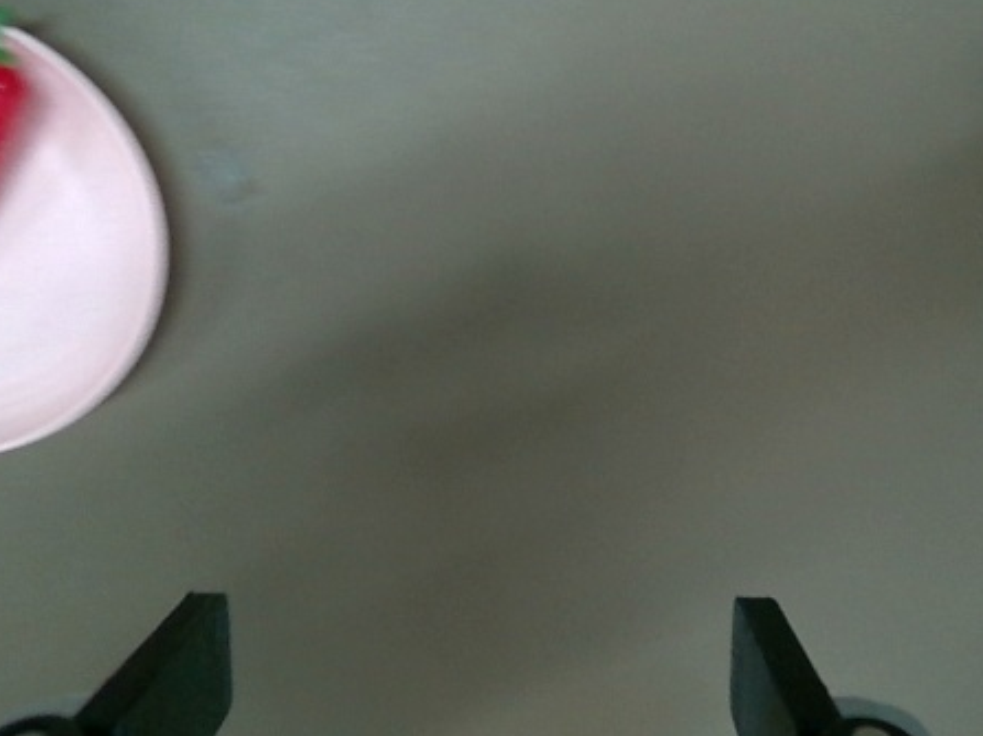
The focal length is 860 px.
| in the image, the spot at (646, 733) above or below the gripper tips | Below. |
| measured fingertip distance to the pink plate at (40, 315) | 32.0 cm. |
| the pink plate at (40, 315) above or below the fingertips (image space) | Above. |
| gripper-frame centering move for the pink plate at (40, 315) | Left: 22.0 cm, then up: 3.1 cm. |
